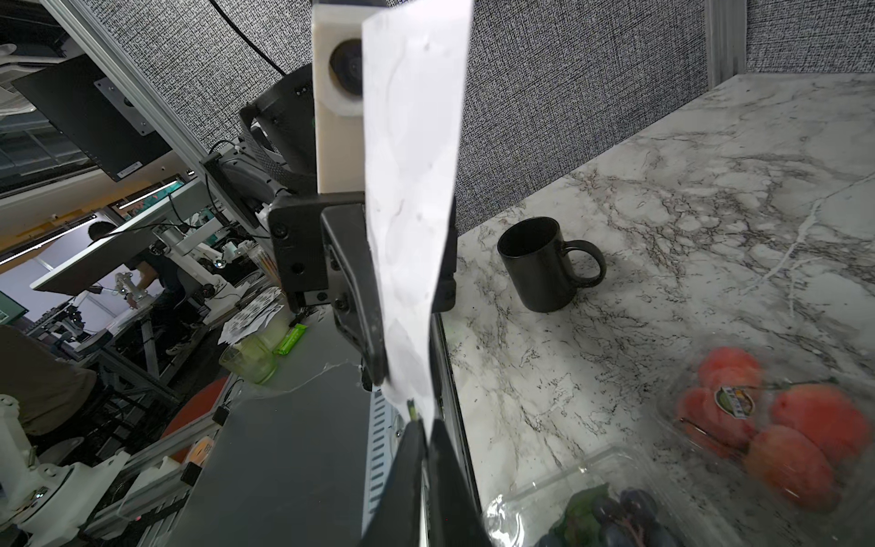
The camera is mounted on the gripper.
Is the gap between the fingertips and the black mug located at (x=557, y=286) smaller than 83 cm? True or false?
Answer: True
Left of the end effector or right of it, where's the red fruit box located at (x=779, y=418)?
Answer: Right, judging by the image.
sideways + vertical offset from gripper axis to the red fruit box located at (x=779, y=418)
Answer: Move 9.8 in right and 3.9 in down.
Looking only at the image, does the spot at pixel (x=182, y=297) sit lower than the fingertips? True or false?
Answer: False.
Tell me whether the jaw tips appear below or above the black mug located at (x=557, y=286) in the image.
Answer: The jaw tips appear below the black mug located at (x=557, y=286) in the image.
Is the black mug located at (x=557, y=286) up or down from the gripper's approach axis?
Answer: It's down.
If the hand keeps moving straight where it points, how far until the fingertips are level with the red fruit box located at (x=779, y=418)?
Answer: That'd be 3.5 in.
